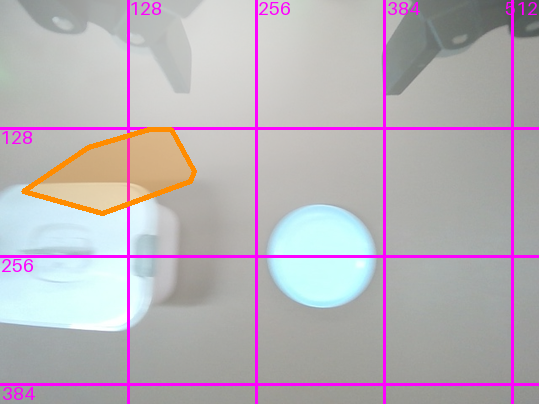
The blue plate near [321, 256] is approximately 19.7 cm in width.
